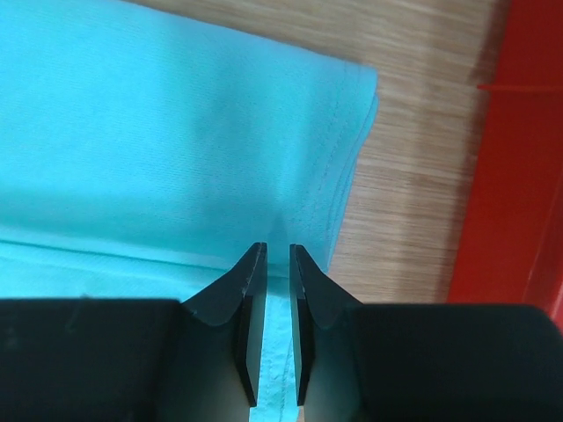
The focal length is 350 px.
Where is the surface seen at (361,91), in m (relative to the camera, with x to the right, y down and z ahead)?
(0.034, -0.052, 0.150)

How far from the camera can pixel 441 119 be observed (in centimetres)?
16.8

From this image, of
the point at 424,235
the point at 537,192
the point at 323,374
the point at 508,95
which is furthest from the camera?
the point at 424,235

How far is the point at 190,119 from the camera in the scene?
0.480 ft

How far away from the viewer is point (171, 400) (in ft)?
0.124

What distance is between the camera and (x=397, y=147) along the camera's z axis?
0.556 ft

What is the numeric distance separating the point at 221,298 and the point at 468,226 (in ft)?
0.491

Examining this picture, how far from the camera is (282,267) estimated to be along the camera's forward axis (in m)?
0.171

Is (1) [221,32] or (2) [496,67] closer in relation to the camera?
(1) [221,32]

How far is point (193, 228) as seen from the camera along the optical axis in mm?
160

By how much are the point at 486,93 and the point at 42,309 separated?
19.4 cm

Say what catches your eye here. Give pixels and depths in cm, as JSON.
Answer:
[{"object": "cloth", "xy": [158, 114], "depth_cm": 14.4}]

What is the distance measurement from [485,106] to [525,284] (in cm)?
8.8

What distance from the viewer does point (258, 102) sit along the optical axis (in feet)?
0.482

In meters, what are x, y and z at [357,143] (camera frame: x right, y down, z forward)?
(0.034, -0.031, 0.157)

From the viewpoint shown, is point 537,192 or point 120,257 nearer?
point 537,192

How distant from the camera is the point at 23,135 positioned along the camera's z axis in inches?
5.48

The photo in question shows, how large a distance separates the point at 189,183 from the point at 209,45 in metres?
0.058
